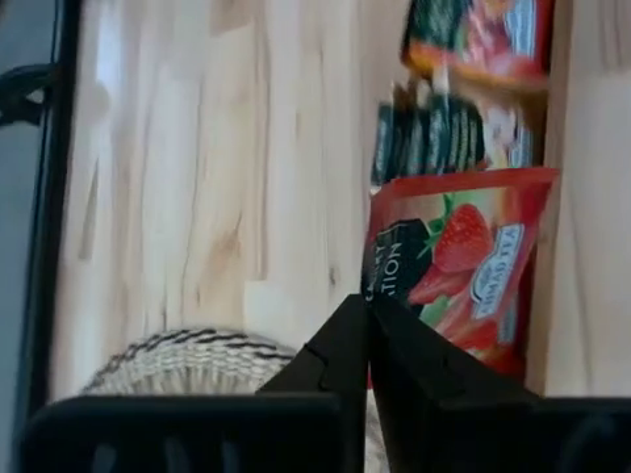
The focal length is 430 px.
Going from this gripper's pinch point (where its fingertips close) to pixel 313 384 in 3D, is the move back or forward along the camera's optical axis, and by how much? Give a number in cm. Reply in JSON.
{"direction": "back", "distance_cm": 4.7}

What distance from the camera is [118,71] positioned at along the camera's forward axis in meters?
0.425

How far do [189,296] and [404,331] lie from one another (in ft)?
0.929

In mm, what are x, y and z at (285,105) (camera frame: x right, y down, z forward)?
(-22, -99, 324)

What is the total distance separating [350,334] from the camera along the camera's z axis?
8.0cm

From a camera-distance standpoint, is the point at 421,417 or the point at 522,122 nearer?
the point at 421,417

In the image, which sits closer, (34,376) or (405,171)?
(405,171)

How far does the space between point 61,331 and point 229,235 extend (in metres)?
0.206

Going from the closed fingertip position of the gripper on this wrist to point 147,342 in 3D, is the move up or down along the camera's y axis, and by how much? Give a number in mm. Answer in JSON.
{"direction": "down", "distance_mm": 66}

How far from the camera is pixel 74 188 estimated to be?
42.7 centimetres

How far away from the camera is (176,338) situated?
0.335 metres

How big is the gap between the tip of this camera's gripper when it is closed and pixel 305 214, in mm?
197

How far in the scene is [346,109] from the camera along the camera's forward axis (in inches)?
11.80

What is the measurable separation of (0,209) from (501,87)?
245.2 cm

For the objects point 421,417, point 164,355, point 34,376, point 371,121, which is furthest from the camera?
point 34,376

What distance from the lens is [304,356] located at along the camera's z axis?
0.071 metres

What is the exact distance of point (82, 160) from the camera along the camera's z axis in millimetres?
428

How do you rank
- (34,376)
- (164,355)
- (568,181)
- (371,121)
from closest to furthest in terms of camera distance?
(568,181)
(371,121)
(164,355)
(34,376)

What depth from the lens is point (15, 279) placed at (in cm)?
194.2

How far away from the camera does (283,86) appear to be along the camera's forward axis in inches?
12.94

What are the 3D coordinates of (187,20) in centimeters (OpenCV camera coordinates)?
(-11.6, -19.6, 39.0)

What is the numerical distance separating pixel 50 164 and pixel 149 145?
0.389ft

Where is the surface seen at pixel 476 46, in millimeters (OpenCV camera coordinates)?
(77, -90, 200)

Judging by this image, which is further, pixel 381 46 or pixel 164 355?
pixel 164 355

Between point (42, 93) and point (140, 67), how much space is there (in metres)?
0.117

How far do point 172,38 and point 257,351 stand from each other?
0.294 meters

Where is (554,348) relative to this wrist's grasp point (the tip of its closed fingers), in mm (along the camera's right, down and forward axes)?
(112, 39, 109)
